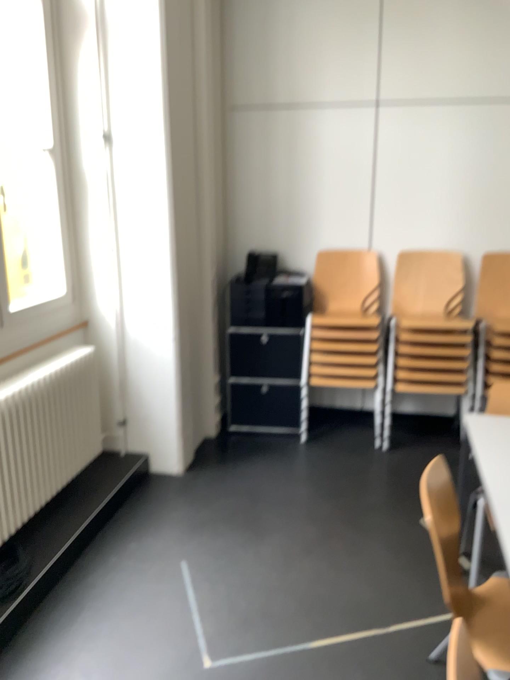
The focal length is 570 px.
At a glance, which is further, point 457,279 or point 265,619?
point 457,279

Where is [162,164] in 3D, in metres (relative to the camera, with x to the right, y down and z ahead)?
(-0.47, -0.86, 2.95)

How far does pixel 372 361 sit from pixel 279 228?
3.78 feet

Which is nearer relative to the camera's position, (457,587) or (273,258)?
(457,587)

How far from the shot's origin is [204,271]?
3510 mm

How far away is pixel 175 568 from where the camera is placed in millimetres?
2455

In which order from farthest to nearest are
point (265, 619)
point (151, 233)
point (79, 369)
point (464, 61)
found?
point (464, 61) > point (151, 233) > point (79, 369) > point (265, 619)

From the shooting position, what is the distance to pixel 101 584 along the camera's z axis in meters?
2.36

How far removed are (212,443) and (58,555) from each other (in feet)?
4.66

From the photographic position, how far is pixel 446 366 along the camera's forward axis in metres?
3.60

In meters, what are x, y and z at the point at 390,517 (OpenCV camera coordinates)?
(0.67, 0.91, 2.82)

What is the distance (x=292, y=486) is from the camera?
3135mm

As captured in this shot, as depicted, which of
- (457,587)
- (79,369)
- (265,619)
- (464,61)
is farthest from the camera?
(464,61)

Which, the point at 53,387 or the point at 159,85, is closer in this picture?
the point at 53,387

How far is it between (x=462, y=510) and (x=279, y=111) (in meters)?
2.72

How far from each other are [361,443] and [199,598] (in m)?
1.65

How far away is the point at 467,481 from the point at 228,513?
1.16 metres

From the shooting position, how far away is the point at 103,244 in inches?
123

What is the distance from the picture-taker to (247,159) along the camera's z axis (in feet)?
12.9

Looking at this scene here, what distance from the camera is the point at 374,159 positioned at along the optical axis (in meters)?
3.74

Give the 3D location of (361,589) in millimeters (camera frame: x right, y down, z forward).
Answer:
(434, 1040, 2318)

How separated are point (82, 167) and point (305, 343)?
5.50 ft

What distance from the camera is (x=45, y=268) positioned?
3047 millimetres
